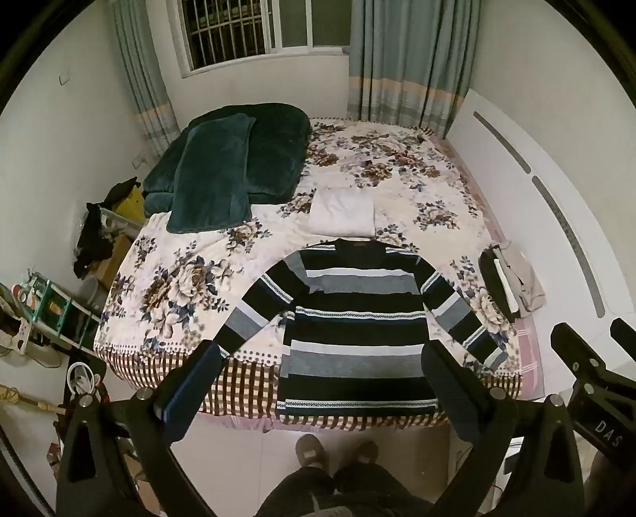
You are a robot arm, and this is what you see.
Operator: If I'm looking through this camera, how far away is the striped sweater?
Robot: 0.750 meters, roughly.
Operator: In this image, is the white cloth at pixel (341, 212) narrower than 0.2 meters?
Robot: no
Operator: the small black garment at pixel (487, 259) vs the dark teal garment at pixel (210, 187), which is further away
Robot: That would be the dark teal garment.
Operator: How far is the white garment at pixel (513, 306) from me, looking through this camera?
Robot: Roughly 0.693 meters from the viewpoint.
